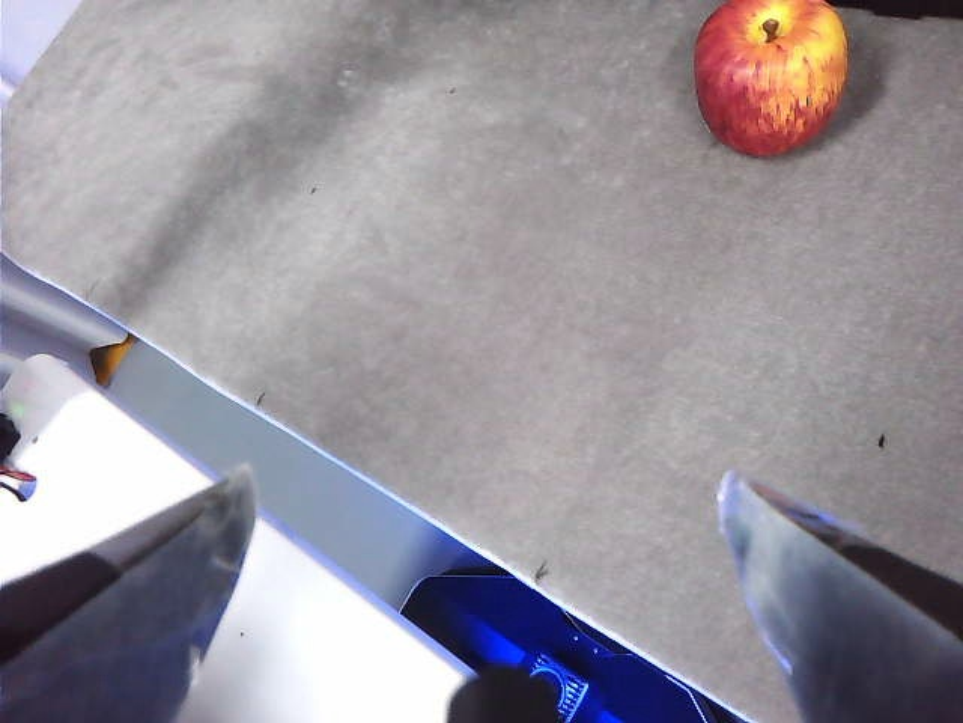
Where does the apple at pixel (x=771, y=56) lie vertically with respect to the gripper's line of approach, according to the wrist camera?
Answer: up: 8.8 cm
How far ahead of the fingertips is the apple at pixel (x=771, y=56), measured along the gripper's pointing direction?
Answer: 22.1 cm
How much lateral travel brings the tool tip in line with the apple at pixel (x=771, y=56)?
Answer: right: 12.6 cm
